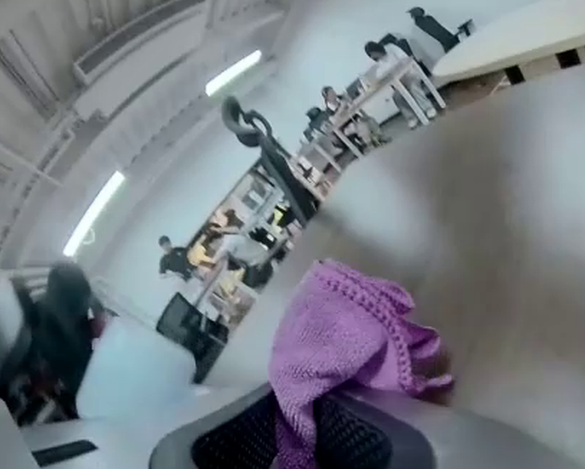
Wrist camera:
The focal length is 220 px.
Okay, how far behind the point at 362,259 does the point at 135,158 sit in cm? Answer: 286
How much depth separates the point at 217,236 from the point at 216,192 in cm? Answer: 88
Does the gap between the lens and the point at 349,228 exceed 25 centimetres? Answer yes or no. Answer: yes
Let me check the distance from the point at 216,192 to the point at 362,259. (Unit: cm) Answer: 389
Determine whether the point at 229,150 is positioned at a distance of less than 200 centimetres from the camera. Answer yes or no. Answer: no
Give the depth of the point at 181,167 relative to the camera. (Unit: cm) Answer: 361
